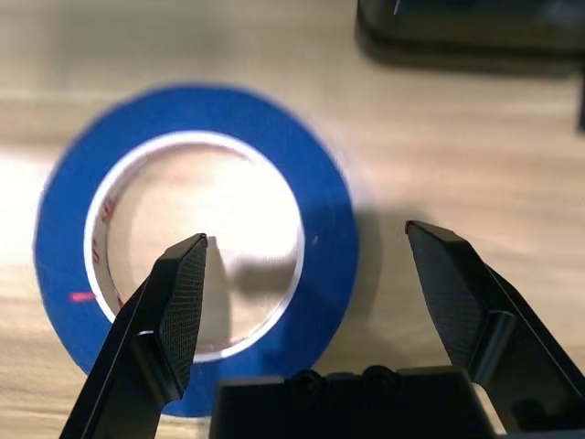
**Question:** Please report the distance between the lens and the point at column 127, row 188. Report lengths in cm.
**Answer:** 16.6 centimeters.

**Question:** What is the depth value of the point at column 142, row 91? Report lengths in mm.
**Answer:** 169 millimeters.

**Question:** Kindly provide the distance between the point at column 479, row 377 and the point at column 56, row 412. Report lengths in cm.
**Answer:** 17.8 centimeters.

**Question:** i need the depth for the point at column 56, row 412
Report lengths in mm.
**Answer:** 163 millimeters.

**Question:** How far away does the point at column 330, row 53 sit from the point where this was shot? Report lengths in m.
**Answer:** 0.170 meters.

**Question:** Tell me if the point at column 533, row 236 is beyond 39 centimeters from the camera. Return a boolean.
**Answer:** False

